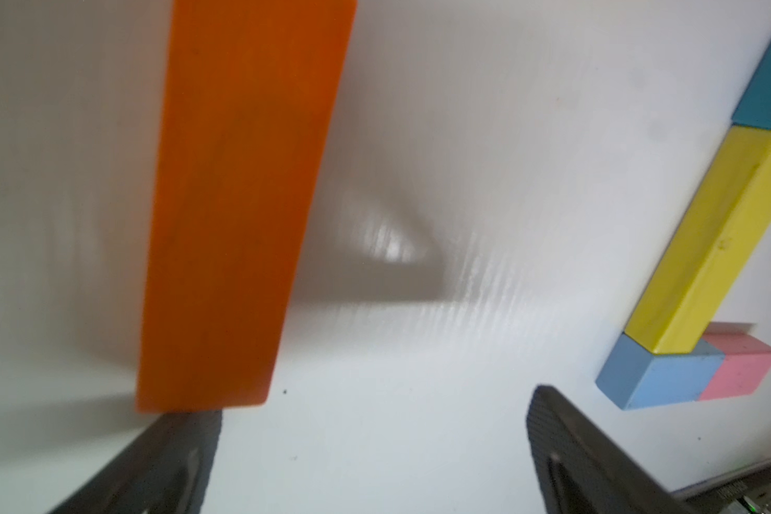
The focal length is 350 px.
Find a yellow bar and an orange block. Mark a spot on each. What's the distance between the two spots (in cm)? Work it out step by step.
Yellow bar: pixel (760, 160), depth ≈ 12.3 cm
Orange block: pixel (262, 20), depth ≈ 5.9 cm
Offset across the image ≈ 15.6 cm
Depth offset = 12.3 − 5.9 = 6.4 cm
Distance = √(offset across the image² + depth offset²) = √(15.6² + 6.4²) = 16.9 cm
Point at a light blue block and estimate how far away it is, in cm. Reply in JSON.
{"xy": [642, 380], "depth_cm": 15.0}
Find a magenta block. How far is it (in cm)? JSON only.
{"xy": [749, 355], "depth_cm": 17.9}
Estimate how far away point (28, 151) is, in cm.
6.5
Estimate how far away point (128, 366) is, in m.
0.086
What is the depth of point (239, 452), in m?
0.108
